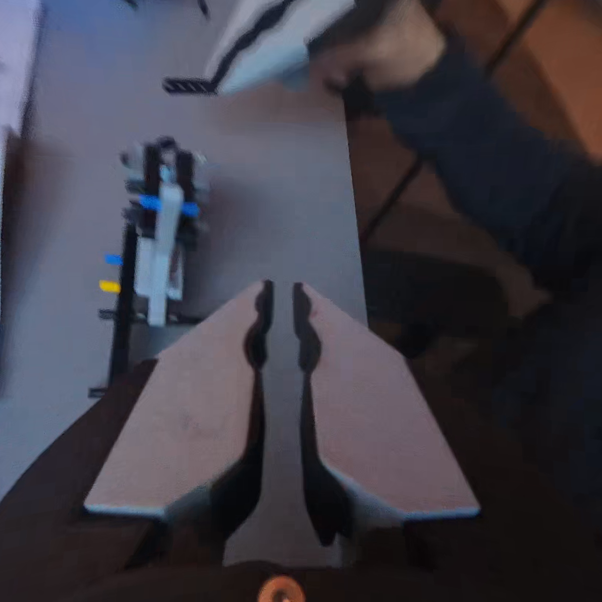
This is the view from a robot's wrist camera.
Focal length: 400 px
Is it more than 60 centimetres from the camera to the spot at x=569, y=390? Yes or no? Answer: no
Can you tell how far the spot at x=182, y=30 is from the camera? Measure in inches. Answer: about 16.1 inches
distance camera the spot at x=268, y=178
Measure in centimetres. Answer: about 33.0 centimetres
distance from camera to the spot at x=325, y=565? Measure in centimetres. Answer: about 18.5 centimetres
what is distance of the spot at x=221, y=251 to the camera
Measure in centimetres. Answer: about 27.0 centimetres
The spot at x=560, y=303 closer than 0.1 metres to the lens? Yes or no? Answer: no
